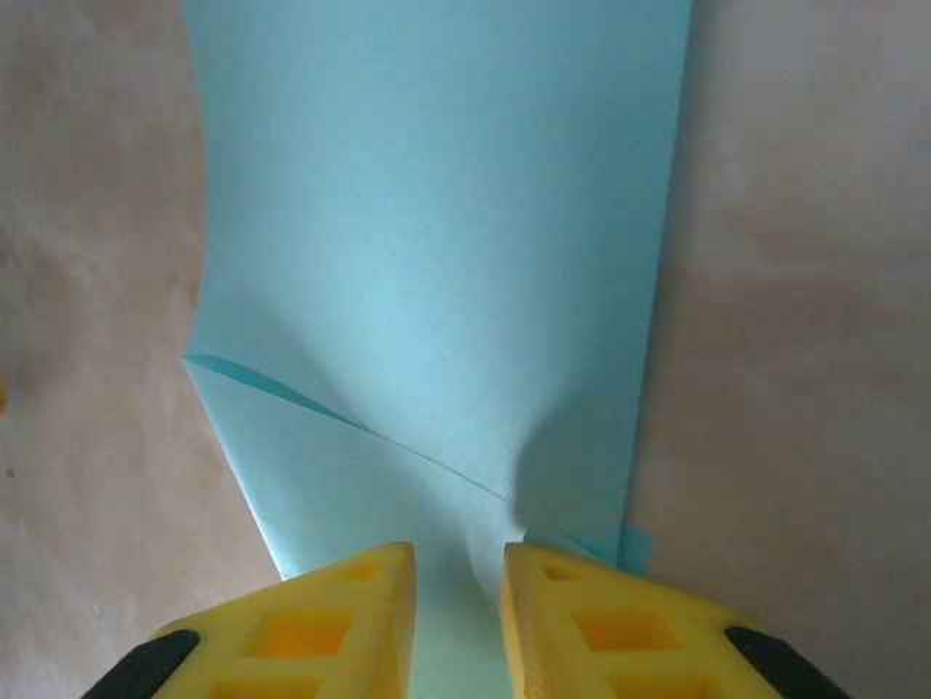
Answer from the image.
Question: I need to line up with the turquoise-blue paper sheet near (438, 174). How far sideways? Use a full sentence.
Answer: The sideways correction needed to align the end effector with the turquoise-blue paper sheet near (438, 174) is 0.005m left.

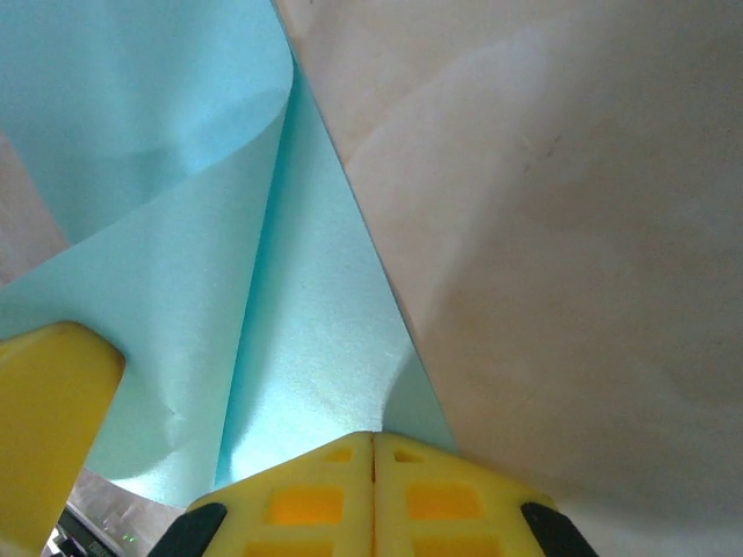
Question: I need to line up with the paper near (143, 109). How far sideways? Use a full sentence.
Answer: The sideways correction needed to align the end effector with the paper near (143, 109) is 0.044m left.

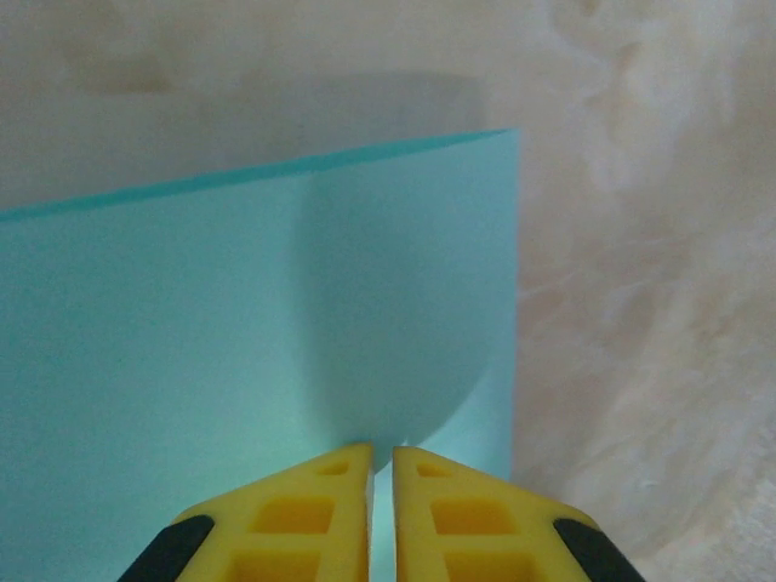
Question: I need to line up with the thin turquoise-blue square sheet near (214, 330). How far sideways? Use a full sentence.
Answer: The sideways correction needed to align the end effector with the thin turquoise-blue square sheet near (214, 330) is 0.029m left.

